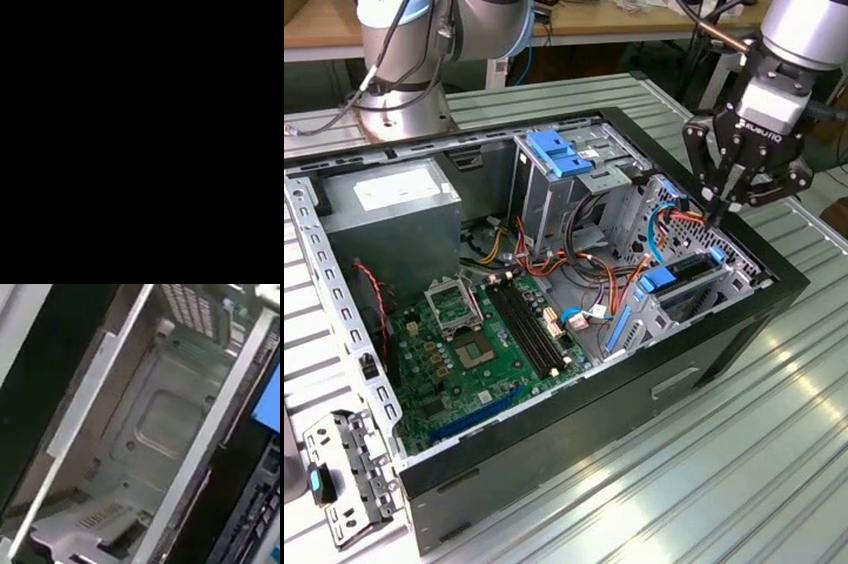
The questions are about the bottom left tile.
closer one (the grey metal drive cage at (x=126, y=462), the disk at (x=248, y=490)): The disk
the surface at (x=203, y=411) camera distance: 339 mm
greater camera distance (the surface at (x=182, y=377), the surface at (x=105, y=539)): The surface at (x=182, y=377)
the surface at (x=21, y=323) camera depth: 365 mm
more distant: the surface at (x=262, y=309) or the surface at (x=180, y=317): The surface at (x=180, y=317)
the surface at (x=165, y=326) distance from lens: 341 mm
